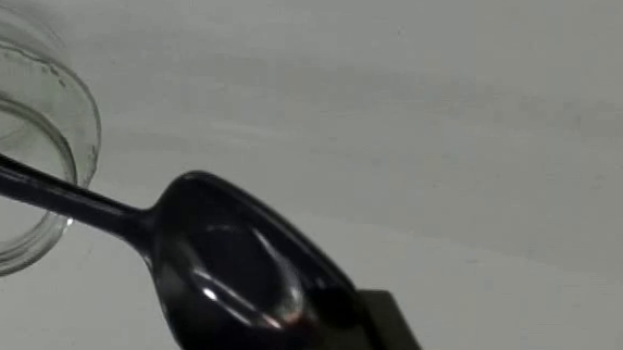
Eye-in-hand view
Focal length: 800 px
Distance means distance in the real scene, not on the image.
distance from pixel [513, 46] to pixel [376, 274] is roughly 14.6 centimeters
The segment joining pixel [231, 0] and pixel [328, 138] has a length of 9.1 centimeters.
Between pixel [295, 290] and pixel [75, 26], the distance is 27.6 centimeters.
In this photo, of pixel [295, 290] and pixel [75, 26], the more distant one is pixel [75, 26].
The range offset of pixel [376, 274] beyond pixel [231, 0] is 6.4 centimeters.
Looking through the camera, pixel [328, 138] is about 44.4 centimeters away.
